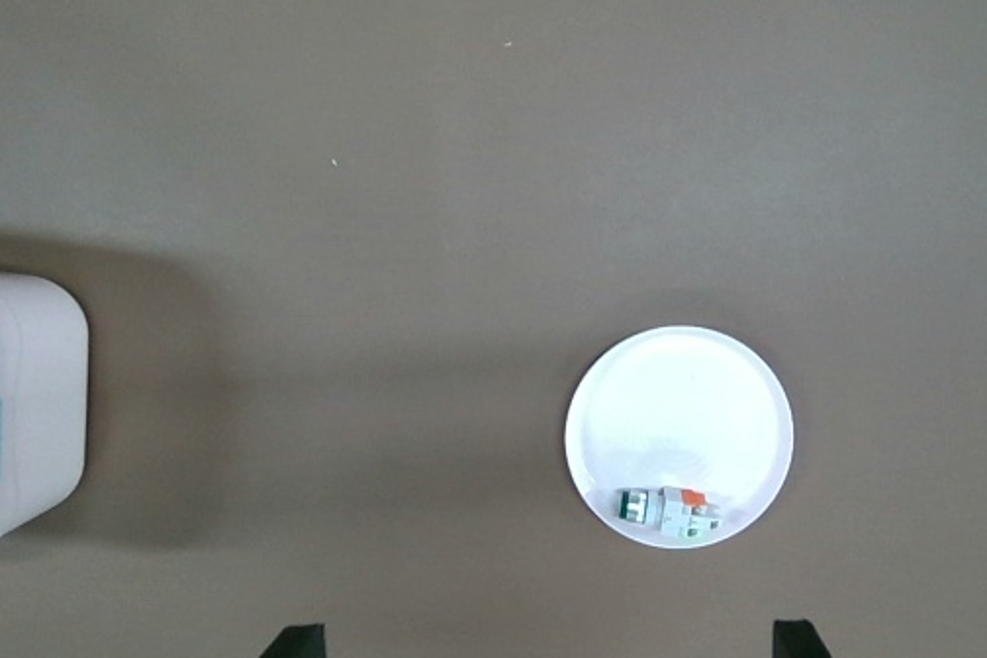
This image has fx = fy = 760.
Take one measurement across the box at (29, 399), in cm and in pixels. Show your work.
Real span ≈ 18.8 cm
Edges: (29, 277), (29, 521)
Apparent span = 521 − 277 = 244 px
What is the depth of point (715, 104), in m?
0.597
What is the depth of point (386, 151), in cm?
60.6
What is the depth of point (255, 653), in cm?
66.3
